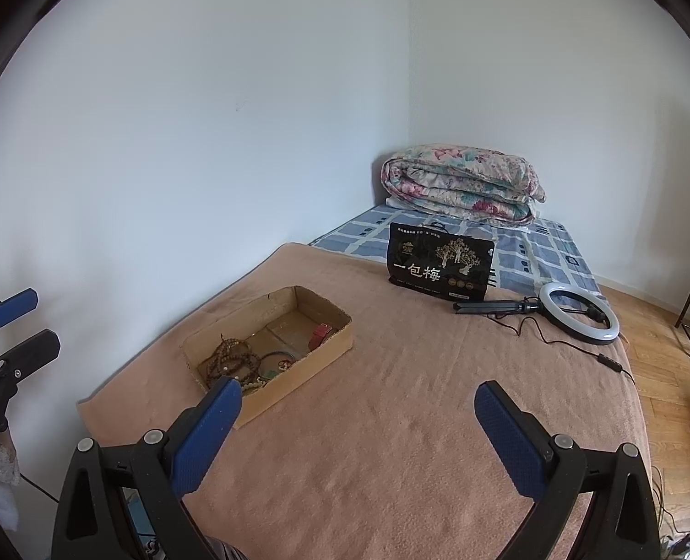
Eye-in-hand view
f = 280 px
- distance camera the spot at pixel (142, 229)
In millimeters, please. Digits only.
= 448
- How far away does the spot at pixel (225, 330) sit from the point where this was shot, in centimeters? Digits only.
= 47
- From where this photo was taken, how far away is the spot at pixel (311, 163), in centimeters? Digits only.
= 86
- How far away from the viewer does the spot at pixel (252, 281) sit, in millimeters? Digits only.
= 691
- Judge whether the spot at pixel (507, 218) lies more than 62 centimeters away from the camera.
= yes
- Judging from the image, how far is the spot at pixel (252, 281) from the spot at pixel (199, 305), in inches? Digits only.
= 6
